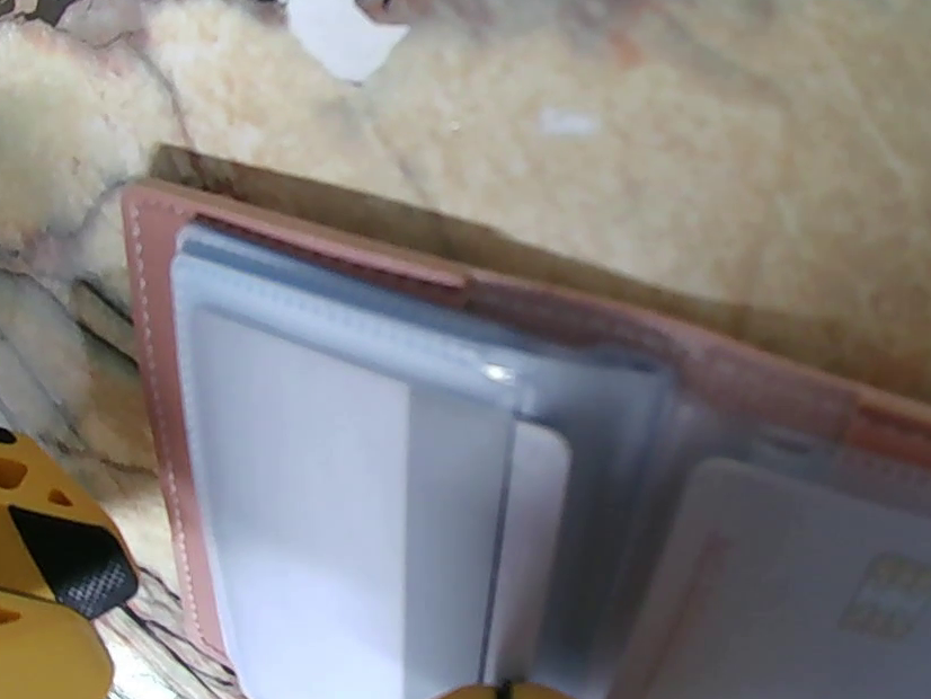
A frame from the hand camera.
1. Which piece, right or left, would the white credit card at pixel 309,511 land in if the picture were sliced top to bottom at a point between the white credit card at pixel 309,511 and the chip at pixel 895,601? Format: JSON
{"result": "left"}
2. A person stands across from the camera looking straight at it. To that person, is the chip at pixel 895,601 on the left or right side of the white credit card at pixel 309,511? Format: JSON
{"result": "left"}
3. Suppose the white credit card at pixel 309,511 and the chip at pixel 895,601 were aligned directly in front of the lens, one behind the other. Which would hide the other, the chip at pixel 895,601 or the white credit card at pixel 309,511? Format: JSON
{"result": "the chip"}
